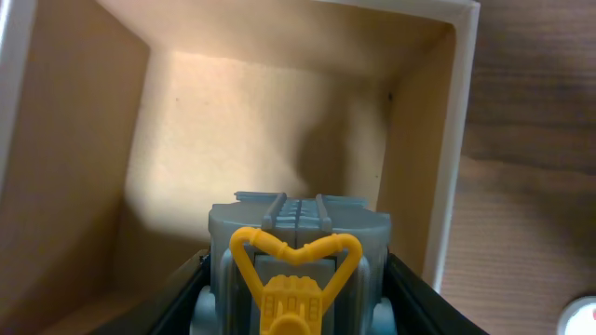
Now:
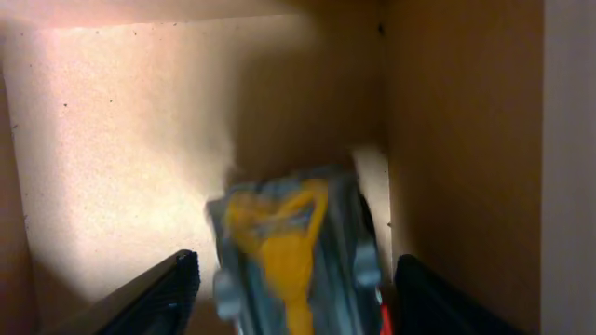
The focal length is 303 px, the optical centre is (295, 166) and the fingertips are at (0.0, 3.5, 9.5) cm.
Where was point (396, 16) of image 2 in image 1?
[402, 91]
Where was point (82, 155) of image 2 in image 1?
[178, 134]
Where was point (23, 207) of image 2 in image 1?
[130, 159]
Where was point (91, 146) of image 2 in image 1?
[185, 129]
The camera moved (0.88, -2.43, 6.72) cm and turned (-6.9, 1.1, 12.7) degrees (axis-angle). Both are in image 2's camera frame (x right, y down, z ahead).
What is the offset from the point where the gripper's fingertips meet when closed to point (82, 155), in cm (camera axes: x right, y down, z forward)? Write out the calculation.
Same point in image 1: (178, 134)
Lens distortion: small
With the camera's turn undone = (178, 134) rotated by (6.9, -1.1, -12.7) degrees = (161, 124)
Parallax in x = 161 - 82 = 79 px
Pixels from centre = 161 - 295 = -134 px
Depth = (focal length × move right - pixels from centre × move ahead) / parallax = (303 × 0.88 - (-134) × 6.72) / 79 = (266.64 - (-900.48)) / 79 = 1167.12 / 79 = 14.8 cm
Right of the camera = (x - centre x) × depth / focal length = (82 - 295) × 14.8 / 303 = -10.4 cm
Down from the camera = (y - centre y) × depth / focal length = (155 - 166) × 14.8 / 303 = -0.5 cm
Offset = (right, down, depth) - fingertips = (-10.4, -0.5, 14.8) - (0.0, 3.5, 9.5) = (-10.4, -4.0, 5.3) cm
Between the fingers? no
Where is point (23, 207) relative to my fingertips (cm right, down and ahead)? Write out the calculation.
Same point in image 1: (130, 159)
Lens distortion: small
With the camera's turn undone = (130, 159) rotated by (6.9, -1.1, -12.7) degrees = (120, 160)
Parallax in x = 120 - 23 = 97 px
Pixels from centre = 120 - 295 = -175 px
Depth = (focal length × move right - pixels from centre × move ahead) / parallax = (303 × 0.88 - (-175) × 6.72) / 97 = (266.64 - (-1176)) / 97 = 1442.64 / 97 = 14.9 cm
Right of the camera ≈ -13.5 cm
Down from the camera ≈ 2.1 cm
Offset = (right, down, depth) - fingertips = (-13.5, 2.1, 14.9) - (0.0, 3.5, 9.5) = (-13.5, -1.4, 5.4) cm
Between the fingers? no
